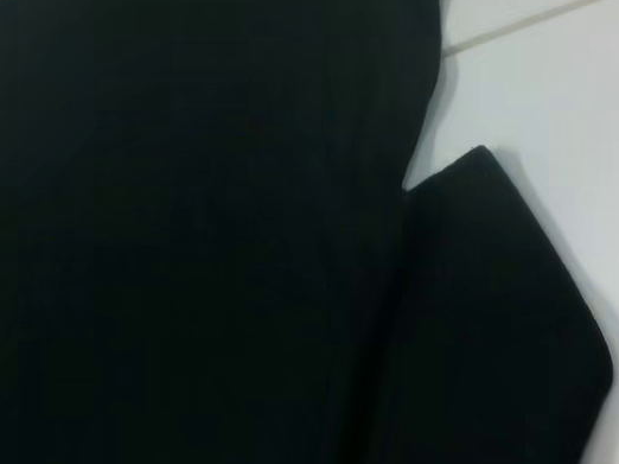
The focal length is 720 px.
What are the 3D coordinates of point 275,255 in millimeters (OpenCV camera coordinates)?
(-16, 11, 338)

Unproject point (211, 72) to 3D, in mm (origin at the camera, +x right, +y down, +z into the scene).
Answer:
(-61, -99, 455)

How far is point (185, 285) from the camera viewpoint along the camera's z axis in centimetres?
36.2

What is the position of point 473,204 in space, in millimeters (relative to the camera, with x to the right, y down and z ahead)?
(68, -11, 295)

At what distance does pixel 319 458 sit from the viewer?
27.1 centimetres

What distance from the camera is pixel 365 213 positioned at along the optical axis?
319 millimetres

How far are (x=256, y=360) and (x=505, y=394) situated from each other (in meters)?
0.111

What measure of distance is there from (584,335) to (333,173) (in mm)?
145

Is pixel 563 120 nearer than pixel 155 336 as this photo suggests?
Yes

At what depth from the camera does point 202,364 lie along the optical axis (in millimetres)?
327

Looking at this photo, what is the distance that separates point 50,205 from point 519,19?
1.020 ft

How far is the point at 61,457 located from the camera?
13.54 inches

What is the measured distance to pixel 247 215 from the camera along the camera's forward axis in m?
0.365

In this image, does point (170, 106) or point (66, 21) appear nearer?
point (170, 106)

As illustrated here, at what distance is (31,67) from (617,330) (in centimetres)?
52.6

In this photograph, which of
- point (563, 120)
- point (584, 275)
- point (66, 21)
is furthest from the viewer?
point (66, 21)

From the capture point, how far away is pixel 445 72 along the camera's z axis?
1.127ft

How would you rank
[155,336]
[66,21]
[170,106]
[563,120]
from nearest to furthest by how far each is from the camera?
[563,120] → [155,336] → [170,106] → [66,21]

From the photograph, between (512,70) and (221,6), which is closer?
(512,70)

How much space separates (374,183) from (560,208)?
0.284 feet

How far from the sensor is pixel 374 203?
0.320m

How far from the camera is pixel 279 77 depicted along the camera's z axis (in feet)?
1.354

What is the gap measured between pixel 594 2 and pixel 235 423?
0.238 metres
